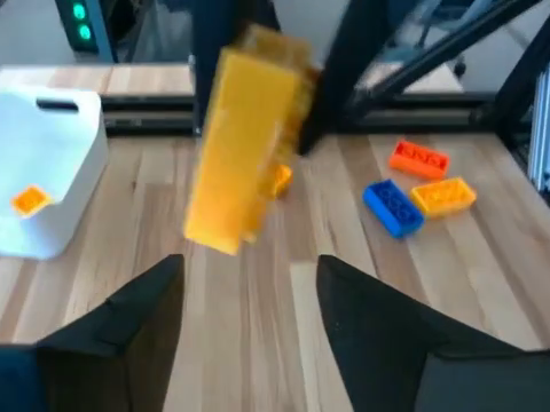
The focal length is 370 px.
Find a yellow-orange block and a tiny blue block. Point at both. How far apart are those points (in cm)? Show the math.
Yellow-orange block: pixel (440, 198), depth ≈ 41.6 cm
Tiny blue block: pixel (386, 200), depth ≈ 41.3 cm
Gap in the image plane ≈ 6.3 cm
Depth gap = 41.6 - 41.3 = 0.3 cm
Total distance = √(gap in the image plane² + depth gap²) = √(6.3² + 0.3²) = 6.3 cm
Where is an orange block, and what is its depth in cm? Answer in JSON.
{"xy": [415, 159], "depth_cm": 45.2}
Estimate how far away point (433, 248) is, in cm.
39.6
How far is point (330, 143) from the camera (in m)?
0.504
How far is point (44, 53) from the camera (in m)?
2.305
